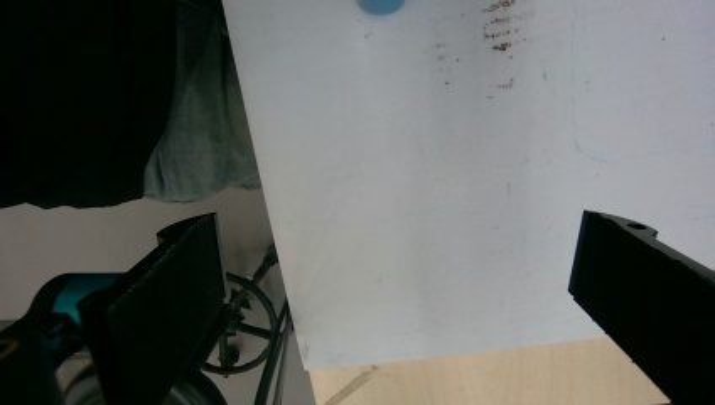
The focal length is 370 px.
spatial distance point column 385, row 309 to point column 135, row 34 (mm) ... 389
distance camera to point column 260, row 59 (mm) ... 332
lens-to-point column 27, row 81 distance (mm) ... 317
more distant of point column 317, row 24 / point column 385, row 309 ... point column 385, row 309
